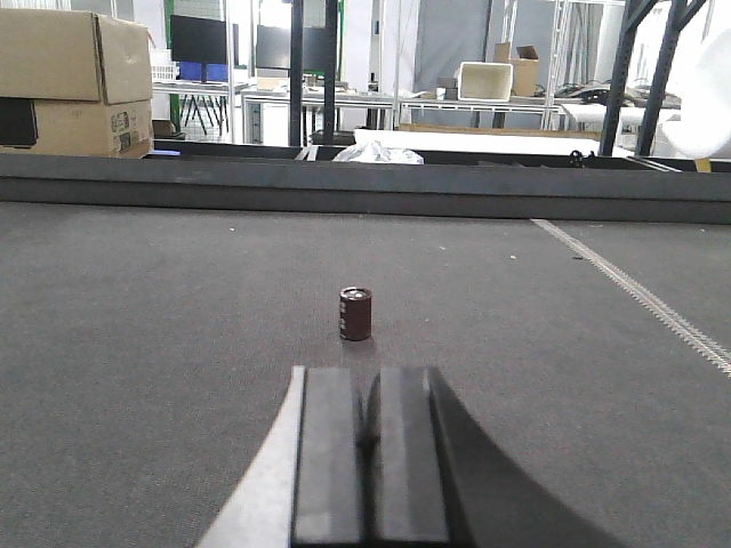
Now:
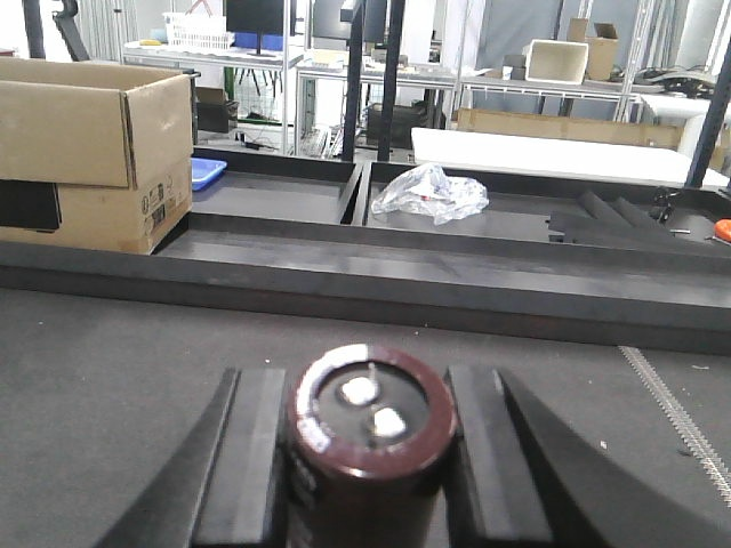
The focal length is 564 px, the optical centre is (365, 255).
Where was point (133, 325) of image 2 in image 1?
[108, 219]
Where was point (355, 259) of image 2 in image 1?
hidden
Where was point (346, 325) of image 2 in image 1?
[299, 213]
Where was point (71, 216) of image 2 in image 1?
[47, 131]
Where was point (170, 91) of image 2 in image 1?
[132, 33]
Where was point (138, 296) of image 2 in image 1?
[111, 201]
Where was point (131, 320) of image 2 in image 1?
[106, 216]
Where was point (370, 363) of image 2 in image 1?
moved
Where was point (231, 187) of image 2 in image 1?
hidden
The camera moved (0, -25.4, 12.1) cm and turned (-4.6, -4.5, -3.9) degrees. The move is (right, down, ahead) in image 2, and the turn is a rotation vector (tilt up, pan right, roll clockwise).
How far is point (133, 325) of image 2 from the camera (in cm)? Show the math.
Match in image 1: (108, 219)
Lens distortion: small
Without the rotation = (108, 219) rotated by (4.6, 4.5, 3.9) degrees = (162, 159)
Shift in y = 159 − 325 = -166 px
Pixels from centre = 159 − 255 = -96 px
Depth = (focal length × move down − pixels from centre × move ahead) / shift = (564 × (-25.4) − (-96) × 12.1) / (-166) = (-14325.6 − (-1161.6)) / (-166) = -13164 / (-166) = 79.3 cm
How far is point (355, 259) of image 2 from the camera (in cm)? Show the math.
Match in image 1: hidden, so can't triangulate
Depth ≈ 103.2 cm
